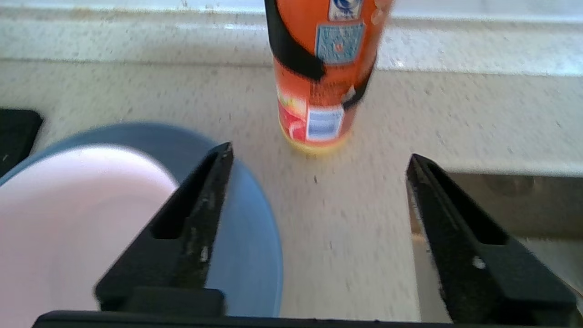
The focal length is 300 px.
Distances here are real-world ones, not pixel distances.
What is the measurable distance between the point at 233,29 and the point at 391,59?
0.139 metres

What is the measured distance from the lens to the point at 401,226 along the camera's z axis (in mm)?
210

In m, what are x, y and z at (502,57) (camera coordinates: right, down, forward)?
(0.181, -0.096, 0.254)

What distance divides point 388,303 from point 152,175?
0.167 meters

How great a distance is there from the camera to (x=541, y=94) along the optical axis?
0.837 ft

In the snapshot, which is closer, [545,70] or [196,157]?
[196,157]

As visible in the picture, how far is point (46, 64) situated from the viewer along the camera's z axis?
26.0 centimetres

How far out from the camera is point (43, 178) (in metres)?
0.161

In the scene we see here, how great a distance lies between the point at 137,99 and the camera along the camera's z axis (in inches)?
9.69

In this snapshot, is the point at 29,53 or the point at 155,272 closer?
the point at 155,272

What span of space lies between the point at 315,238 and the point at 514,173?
166mm

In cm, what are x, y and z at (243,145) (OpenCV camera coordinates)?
(-3.9, -1.8, 23.2)

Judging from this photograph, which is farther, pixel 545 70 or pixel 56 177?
pixel 545 70

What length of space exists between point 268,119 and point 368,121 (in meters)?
0.082

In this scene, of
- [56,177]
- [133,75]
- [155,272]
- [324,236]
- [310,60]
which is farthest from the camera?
[133,75]

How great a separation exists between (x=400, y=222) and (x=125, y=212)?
0.182 metres

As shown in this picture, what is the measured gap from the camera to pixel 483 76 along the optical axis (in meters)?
0.263

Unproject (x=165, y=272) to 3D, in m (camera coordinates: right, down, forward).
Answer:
(-0.030, 0.024, 0.068)

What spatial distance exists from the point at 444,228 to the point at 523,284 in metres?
0.026

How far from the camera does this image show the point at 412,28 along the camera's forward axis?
0.788ft

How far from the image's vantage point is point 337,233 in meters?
0.207

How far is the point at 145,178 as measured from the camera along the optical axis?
0.174 metres

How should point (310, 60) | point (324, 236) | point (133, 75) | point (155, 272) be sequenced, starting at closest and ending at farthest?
point (155, 272) < point (310, 60) < point (324, 236) < point (133, 75)
